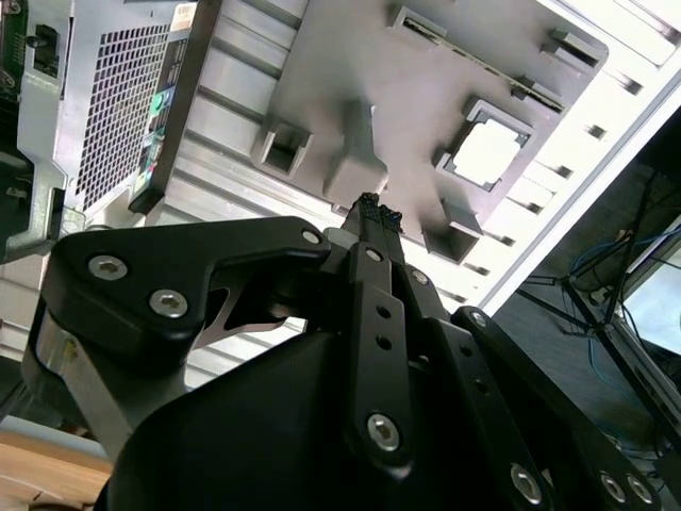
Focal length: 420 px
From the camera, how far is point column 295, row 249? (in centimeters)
10.5 centimeters.
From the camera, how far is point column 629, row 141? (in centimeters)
35.3 centimeters.
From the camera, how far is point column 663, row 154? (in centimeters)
115.9 centimeters.
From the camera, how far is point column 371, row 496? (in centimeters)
5.9 centimeters.
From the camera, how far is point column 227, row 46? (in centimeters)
32.6 centimeters.
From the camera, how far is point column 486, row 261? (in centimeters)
42.1 centimeters.
